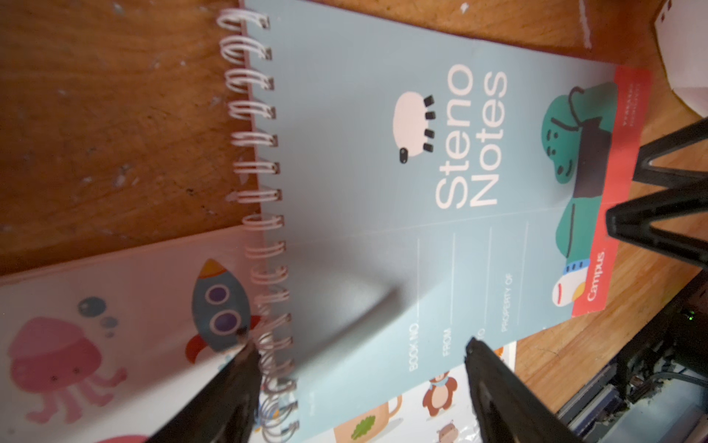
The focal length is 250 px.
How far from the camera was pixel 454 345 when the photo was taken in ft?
0.453

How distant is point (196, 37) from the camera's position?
0.079m

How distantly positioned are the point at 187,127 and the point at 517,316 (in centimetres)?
19.2

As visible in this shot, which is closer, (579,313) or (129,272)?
(129,272)

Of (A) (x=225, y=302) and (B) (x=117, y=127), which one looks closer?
(B) (x=117, y=127)

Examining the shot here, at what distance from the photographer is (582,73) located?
14.0cm

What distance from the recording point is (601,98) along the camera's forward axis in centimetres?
15.0

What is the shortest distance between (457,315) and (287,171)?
112 mm

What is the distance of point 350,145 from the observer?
3.80 inches

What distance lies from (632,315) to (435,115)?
0.320 meters

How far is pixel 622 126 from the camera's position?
16.1 cm

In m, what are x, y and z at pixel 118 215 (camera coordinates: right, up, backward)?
(-0.078, 0.000, -0.081)

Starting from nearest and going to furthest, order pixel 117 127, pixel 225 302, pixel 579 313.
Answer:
1. pixel 117 127
2. pixel 225 302
3. pixel 579 313

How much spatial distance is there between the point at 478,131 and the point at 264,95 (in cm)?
9.5

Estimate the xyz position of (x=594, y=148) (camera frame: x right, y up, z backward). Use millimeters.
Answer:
(147, 39, -153)

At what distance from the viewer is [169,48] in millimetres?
78

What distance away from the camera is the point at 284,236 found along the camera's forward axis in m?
0.095
